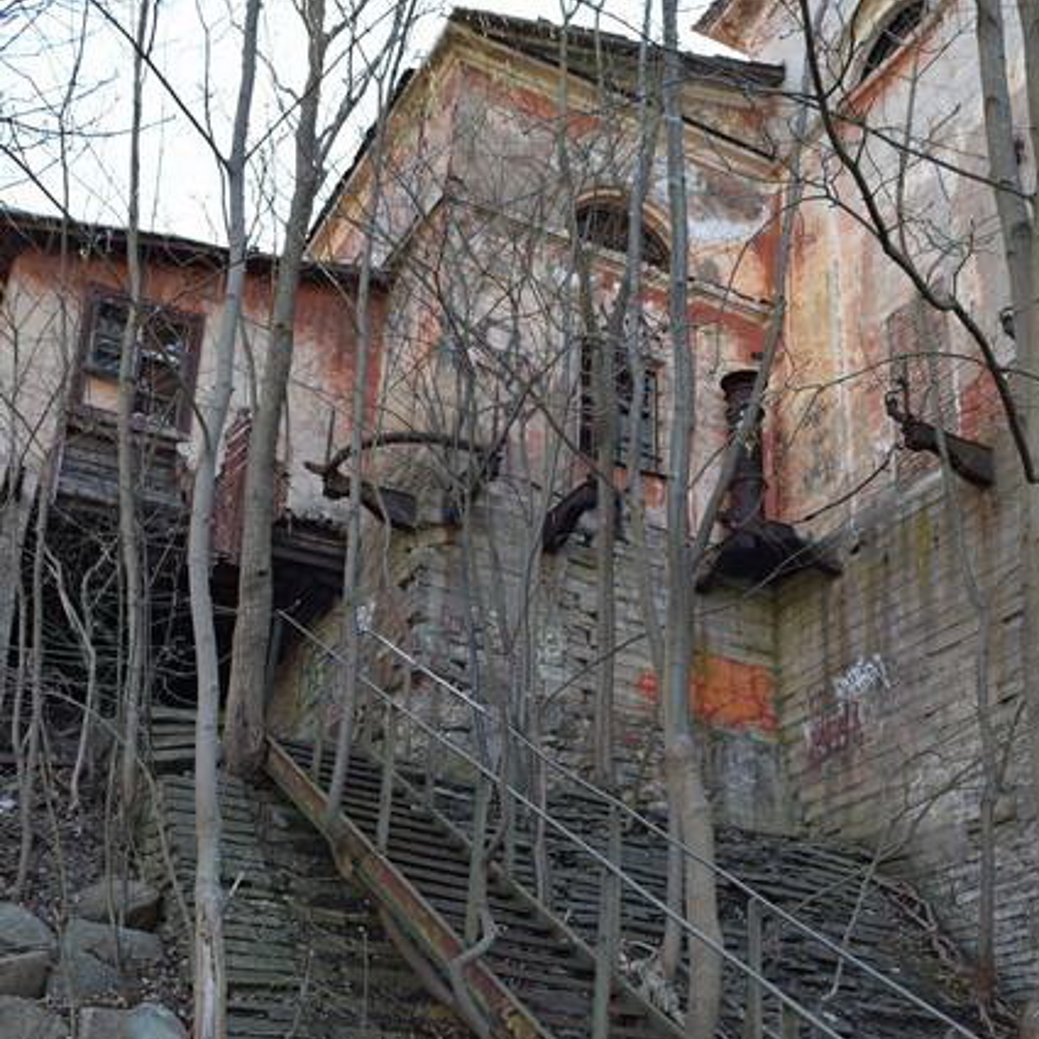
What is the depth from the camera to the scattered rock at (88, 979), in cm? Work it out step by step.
Edges: (49, 980), (121, 980)
Physical size across the line of sight ≈ 36.2 cm
Apparent size = 121 - 49 = 72 px
Focal length ≈ 1500 px
Depth = focal length * physical size / apparent size = 1500 * 36.2 / 72 = 754.2 cm
